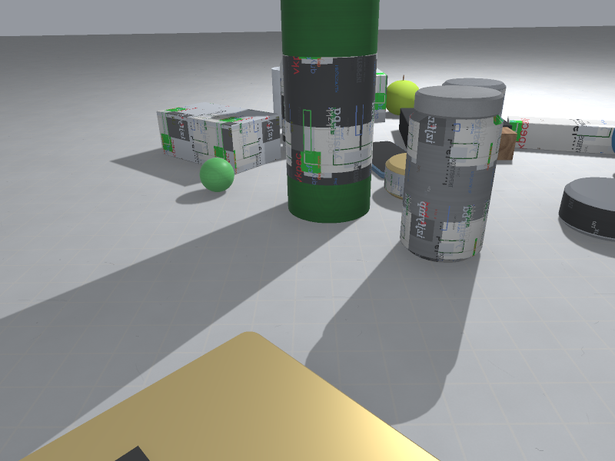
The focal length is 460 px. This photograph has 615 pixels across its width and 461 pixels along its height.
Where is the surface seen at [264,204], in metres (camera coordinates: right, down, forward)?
(-0.048, -0.028, 0.500)

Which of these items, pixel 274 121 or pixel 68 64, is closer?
pixel 274 121

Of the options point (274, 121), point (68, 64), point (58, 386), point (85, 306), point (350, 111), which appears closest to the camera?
point (58, 386)

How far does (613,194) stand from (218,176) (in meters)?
0.39

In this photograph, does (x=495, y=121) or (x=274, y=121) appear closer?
(x=495, y=121)

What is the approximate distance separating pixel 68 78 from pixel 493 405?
1.66 metres

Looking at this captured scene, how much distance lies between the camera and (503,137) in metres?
0.62

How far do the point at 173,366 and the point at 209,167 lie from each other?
286 millimetres

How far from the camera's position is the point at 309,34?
0.38 meters

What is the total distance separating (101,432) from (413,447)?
14.6cm

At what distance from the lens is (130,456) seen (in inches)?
8.02

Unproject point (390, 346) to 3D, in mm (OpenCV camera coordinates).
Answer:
(52, 73, 287)

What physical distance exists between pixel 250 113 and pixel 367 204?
9.99 inches

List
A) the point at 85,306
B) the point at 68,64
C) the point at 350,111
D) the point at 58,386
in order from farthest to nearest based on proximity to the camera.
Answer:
the point at 68,64
the point at 350,111
the point at 85,306
the point at 58,386

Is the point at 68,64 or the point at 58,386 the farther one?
the point at 68,64

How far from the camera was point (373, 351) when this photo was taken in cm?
28.3

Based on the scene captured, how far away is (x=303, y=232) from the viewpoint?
436mm

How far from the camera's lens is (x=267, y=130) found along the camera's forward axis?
0.62 m

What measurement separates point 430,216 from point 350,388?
0.16 m

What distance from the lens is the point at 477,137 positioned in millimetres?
329

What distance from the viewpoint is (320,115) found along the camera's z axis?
40.8 centimetres

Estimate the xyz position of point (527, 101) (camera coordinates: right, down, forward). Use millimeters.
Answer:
(490, -287, 1015)

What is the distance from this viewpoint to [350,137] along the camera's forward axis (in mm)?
420
